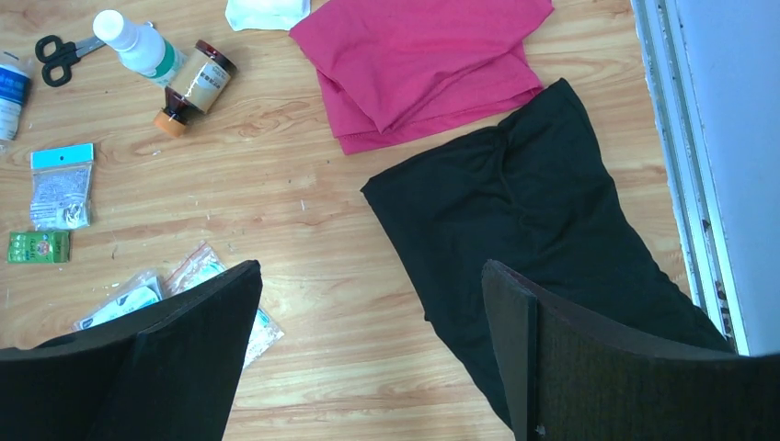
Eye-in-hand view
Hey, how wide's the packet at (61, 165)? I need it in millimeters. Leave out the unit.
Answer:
67
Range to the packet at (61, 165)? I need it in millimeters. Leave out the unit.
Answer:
442
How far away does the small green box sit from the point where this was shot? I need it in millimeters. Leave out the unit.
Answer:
421
